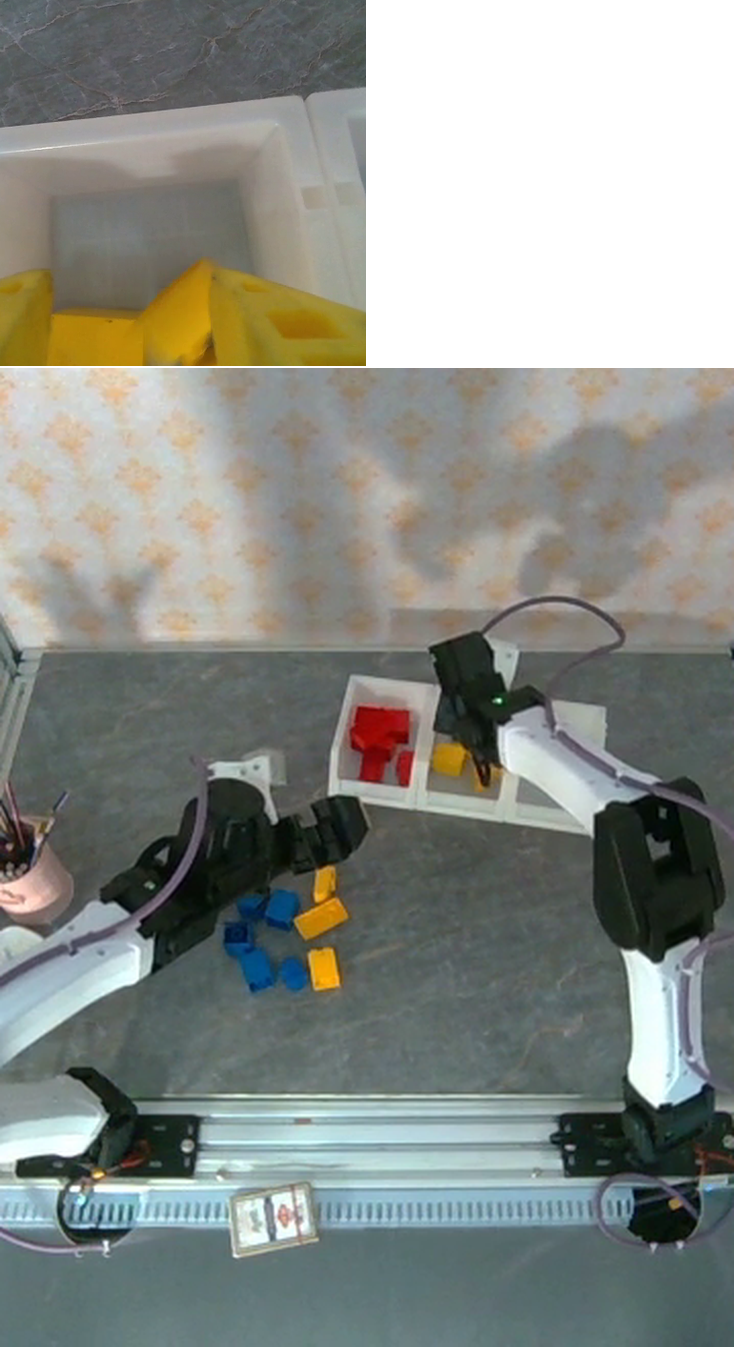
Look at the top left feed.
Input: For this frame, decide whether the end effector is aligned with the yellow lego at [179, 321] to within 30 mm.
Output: no
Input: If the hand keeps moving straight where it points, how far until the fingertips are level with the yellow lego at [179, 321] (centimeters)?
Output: 2.4
